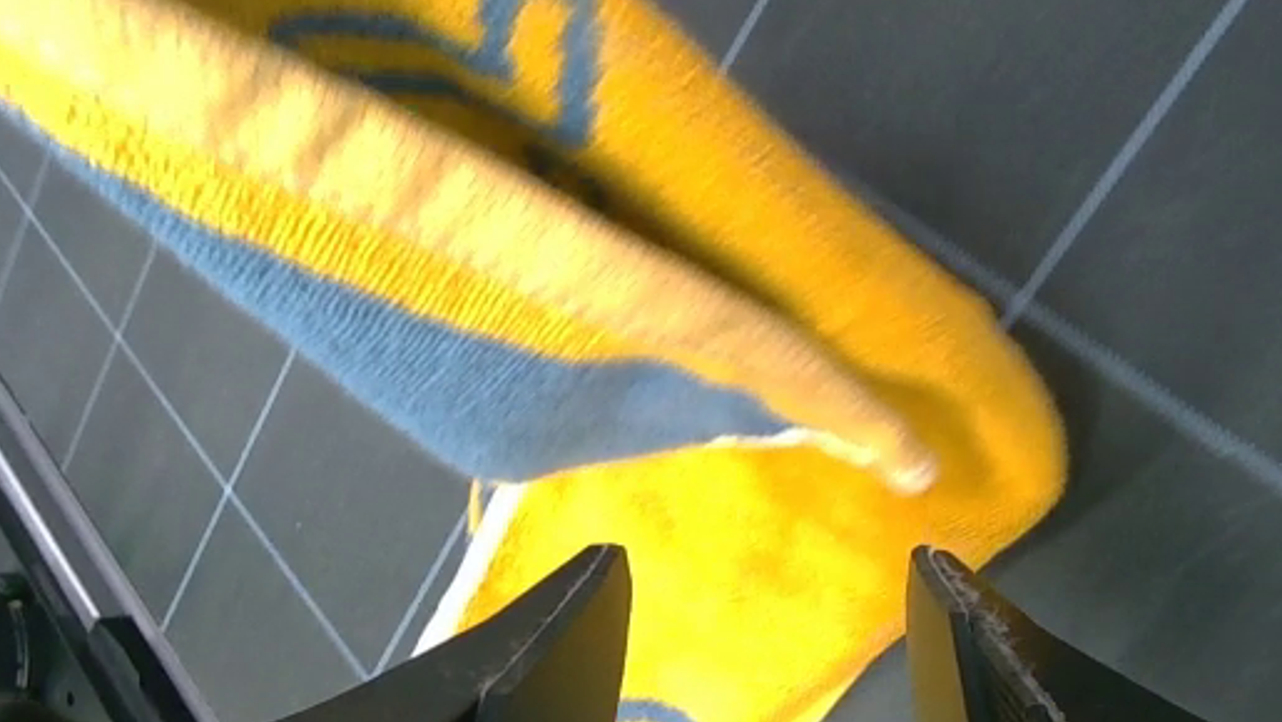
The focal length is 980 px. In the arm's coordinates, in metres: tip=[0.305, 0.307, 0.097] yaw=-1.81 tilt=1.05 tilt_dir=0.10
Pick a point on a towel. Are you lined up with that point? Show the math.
Towel: pixel (225, 41)
Where the gripper would land if lowered vertically: (947, 569)
Offset right in the image ≈ -0.022 m
Offset up in the image ≈ 0.058 m
Image right, in the arm's axes = (cos(yaw), sin(yaw)) = (cos(-1.81), sin(-1.81)) = (-0.237, -0.972)
Image up, in the arm's axes = (-sin(yaw), cos(yaw)) = (0.972, -0.237)
Move = offset right × image right + offset up × image up = -0.022 × (-0.237, -0.972) + 0.058 × (0.972, -0.237) = (0.062, 0.008) m
New position = tip + move = (0.305, 0.307) + (0.062, 0.008) = (0.367, 0.315) m
Length of the move = √(0.062² + 0.008²) = 0.063 m
Lined up (within 0.02 m)? 0.063 ≥ 0.02, so no
